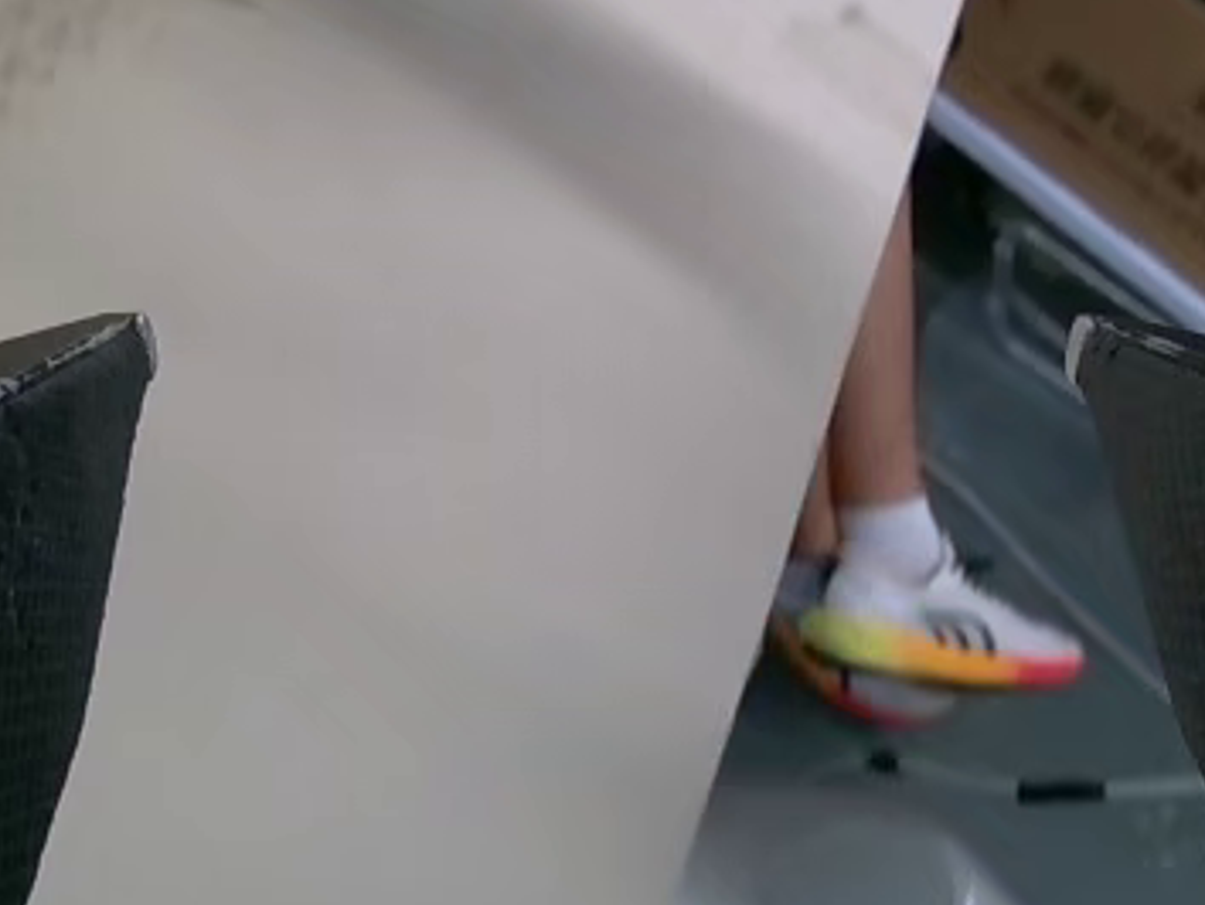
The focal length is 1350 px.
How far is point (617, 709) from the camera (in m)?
0.257
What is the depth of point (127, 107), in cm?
29.8
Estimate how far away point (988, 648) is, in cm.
112.6
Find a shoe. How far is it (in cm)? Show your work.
Pixel: (948, 634)
Edge pixels: (935, 681), (957, 560)
Size in pixels = sqrt((957 - 935)**2 + (681 - 560)**2) = 123 px
Real size ~ 10.6 cm
Distance from the camera = focal length * real size / size in pixels = 1350 * 10.6 / 123 = 116.3 cm
